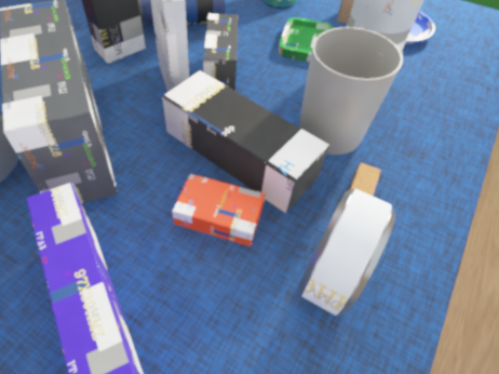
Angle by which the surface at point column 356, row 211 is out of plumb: 85°
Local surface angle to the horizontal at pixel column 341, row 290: 65°
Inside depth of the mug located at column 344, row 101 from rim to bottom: 0.091 m
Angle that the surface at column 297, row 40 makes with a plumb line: 90°
